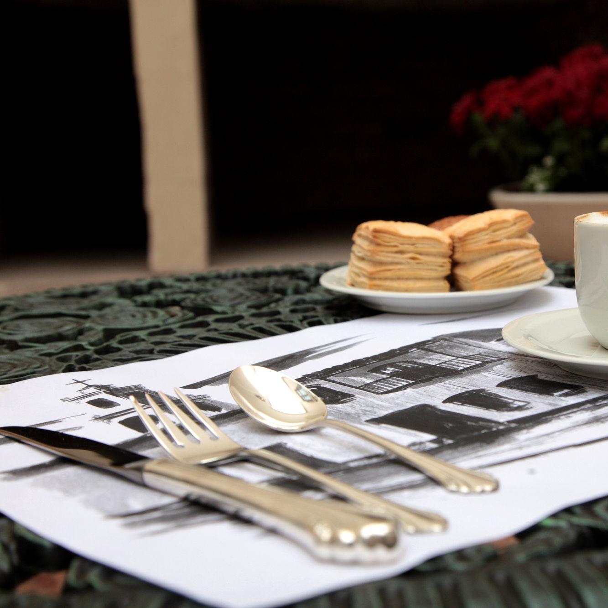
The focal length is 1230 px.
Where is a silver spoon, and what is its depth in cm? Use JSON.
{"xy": [312, 411], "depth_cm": 51.6}
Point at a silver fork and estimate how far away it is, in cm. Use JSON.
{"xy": [261, 456], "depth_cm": 46.7}
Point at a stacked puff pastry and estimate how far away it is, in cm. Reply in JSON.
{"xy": [399, 257], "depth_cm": 73.5}
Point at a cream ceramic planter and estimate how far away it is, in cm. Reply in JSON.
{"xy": [581, 204], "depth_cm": 149.4}
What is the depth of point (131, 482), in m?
0.464
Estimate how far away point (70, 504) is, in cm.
45.3
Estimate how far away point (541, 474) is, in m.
0.467
